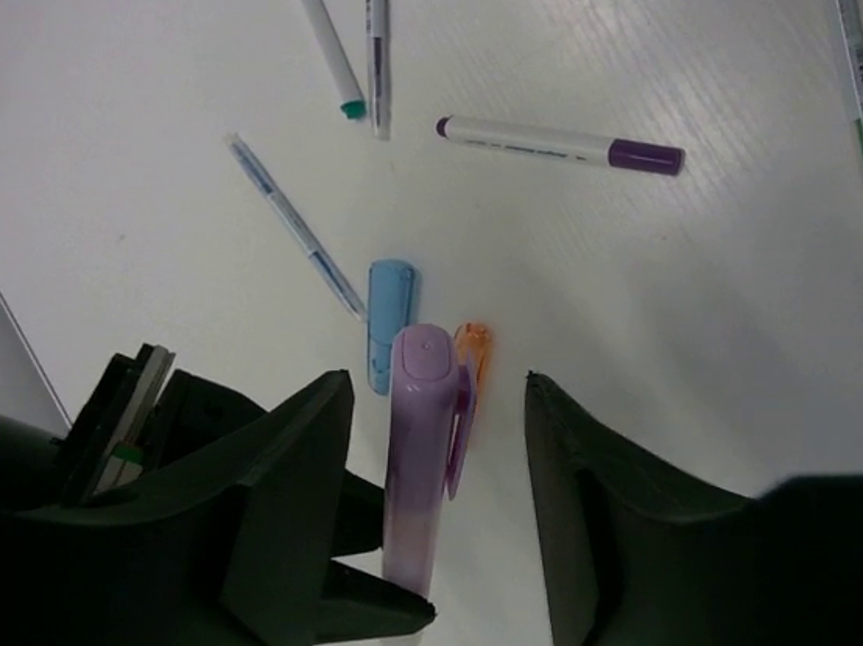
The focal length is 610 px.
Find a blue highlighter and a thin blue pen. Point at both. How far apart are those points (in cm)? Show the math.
Blue highlighter: at (388, 319), depth: about 35.8 cm
Thin blue pen: at (292, 224), depth: about 38.9 cm
Gap in the image plane: about 8.9 cm
Depth gap = 38.9 - 35.8 = 3.1 cm
Straight-line distance = sqrt(gap in the image plane^2 + depth gap^2) = sqrt(8.9^2 + 3.1^2) = 9.4 cm
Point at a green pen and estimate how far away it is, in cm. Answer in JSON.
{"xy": [860, 78], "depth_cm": 23.2}
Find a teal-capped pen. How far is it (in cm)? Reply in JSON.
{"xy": [318, 24], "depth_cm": 34.0}
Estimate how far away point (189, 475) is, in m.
0.084
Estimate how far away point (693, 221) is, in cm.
27.5
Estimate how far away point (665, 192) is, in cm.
27.7
